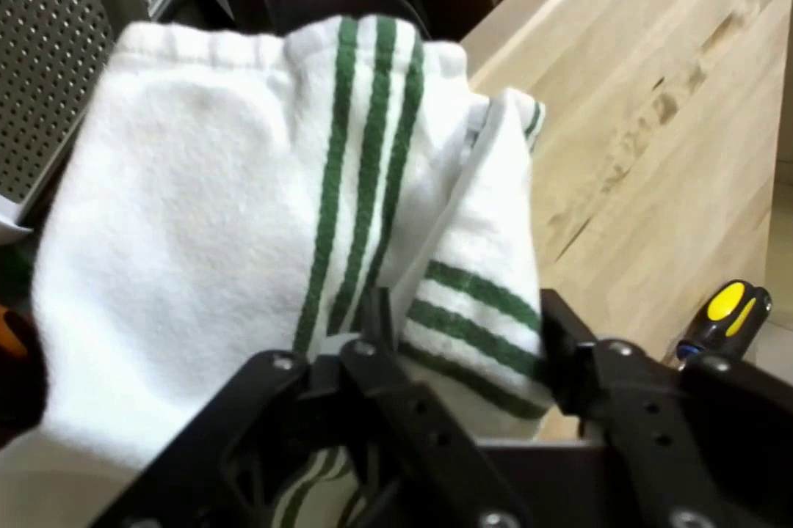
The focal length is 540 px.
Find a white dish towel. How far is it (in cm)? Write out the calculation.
Position in the image: (299, 169)
Opposite edges: (35, 276), (535, 264)
Apparent size = √((535 − 35)² + (276 − 264)²) = 500 px
True size ≈ 13.3 cm
Depth = focal length × true size ÷ apparent size = 540 × 13.3 ÷ 500 = 14.4 cm
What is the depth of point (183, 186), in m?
0.16
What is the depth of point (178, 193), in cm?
15.6
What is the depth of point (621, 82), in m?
0.25
